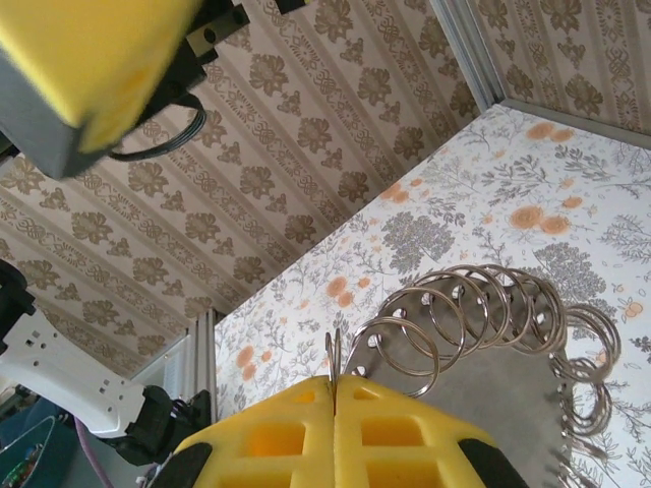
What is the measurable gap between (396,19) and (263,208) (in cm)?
41.8

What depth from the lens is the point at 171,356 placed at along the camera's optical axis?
84.1cm

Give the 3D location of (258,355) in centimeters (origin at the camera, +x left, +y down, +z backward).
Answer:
(11.7, 18.8, -67.0)

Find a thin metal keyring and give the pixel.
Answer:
(332, 356)

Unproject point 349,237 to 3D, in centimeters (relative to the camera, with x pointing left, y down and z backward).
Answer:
(-3.9, -1.2, -74.0)

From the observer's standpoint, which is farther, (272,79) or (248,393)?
(272,79)

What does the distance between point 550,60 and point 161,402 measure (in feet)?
2.488

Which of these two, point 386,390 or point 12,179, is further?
point 12,179

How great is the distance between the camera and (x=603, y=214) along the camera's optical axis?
1.516 feet

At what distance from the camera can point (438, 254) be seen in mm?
576

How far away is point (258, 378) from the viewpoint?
631mm

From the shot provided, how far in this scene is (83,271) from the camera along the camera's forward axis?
2.493 ft

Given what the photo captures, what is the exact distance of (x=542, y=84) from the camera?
648mm

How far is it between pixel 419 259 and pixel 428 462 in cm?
54.9

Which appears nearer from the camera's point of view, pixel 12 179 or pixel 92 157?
pixel 92 157

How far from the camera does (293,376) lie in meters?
0.588

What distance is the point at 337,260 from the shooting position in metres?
0.713

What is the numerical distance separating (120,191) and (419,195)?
1.744 feet
